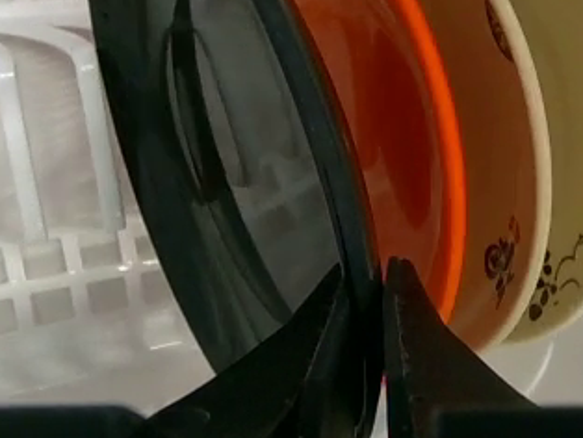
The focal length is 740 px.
Question: What's the z-distance of point x=91, y=206 from the camera, in cm? Answer in a sentence.
Answer: The z-distance from the camera to point x=91, y=206 is 29.0 cm.

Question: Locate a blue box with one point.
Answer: I can't answer that: there isn't a blue box in the photo.

Question: Which of point x=530, y=247 or point x=190, y=268 is the shorter distance from the camera? Answer in a sentence.
Answer: In this photo, of point x=530, y=247 and point x=190, y=268, the one closer to the camera is point x=530, y=247.

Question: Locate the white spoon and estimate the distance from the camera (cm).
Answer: No white spoon in view, so I can't say.

Question: Estimate depth: the glossy black round plate at x=201, y=141. In cm, please. Answer in a sentence.
Answer: In camera coordinates, the glossy black round plate at x=201, y=141 has a depth of 20.2 cm.

